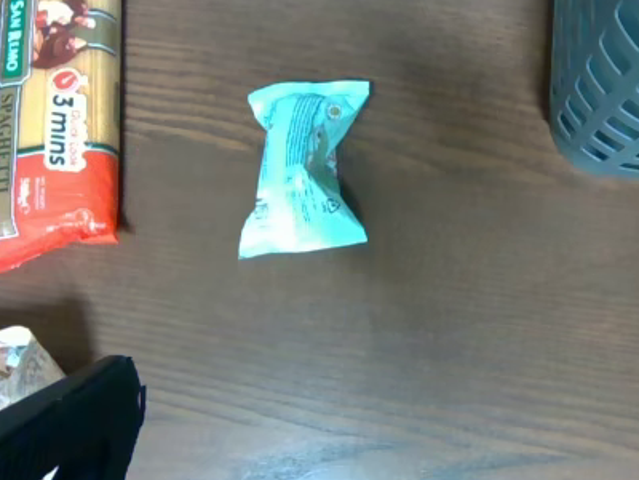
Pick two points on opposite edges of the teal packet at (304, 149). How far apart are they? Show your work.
Actual size ≈ 11.3 cm
Edge pixels: (303, 252), (305, 84)
Apparent size = √((305 − 303)² + (252 − 84)²) = 168 px
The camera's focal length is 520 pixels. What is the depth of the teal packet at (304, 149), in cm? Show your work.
Depth = focal length × actual size / apparent size = 520 × 11.3 / 168 = 35.0 cm
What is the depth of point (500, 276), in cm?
35.8
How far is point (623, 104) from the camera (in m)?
0.264
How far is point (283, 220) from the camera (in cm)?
32.1
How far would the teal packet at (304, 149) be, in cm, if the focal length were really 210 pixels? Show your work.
Depth = focal length × actual size / apparent size = 210 × 11.3 / 168 = 14.1 cm
